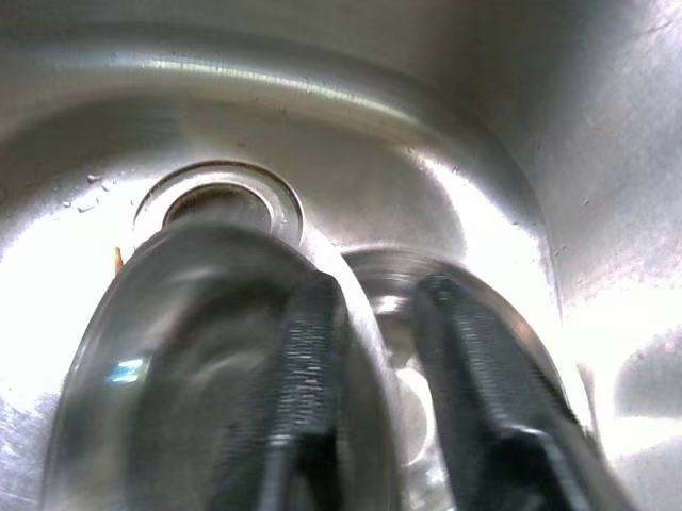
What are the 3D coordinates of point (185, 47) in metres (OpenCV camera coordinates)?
(-0.105, -0.137, 0.288)

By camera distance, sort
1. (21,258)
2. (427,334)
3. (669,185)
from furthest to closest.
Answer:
(21,258)
(669,185)
(427,334)

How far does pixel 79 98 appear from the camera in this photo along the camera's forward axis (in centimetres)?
28.6

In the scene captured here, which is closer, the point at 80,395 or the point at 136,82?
the point at 80,395

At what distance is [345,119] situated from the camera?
30.2cm

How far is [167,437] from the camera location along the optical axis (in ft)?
0.551

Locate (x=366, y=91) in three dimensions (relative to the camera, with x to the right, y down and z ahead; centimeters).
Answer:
(1.7, -10.9, 29.4)

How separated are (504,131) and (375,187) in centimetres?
8.7

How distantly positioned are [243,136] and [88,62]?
4.40 inches

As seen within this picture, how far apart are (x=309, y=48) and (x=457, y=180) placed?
0.131 meters

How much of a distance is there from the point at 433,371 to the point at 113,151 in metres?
0.274

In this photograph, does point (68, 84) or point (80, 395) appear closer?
point (80, 395)

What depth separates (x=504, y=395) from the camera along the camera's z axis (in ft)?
0.199

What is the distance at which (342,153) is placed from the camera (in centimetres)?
29.8

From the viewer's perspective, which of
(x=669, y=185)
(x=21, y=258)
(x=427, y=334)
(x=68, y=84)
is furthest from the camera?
(x=68, y=84)

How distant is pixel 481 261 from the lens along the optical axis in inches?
10.14

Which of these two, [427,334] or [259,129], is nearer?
[427,334]

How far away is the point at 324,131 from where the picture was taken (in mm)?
302

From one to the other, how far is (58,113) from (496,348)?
31.8cm

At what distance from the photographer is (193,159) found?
285mm

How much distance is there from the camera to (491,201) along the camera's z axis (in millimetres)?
271

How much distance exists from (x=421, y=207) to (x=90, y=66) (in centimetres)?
23.9

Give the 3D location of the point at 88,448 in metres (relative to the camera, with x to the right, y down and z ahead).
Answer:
(-0.095, 0.074, 0.161)
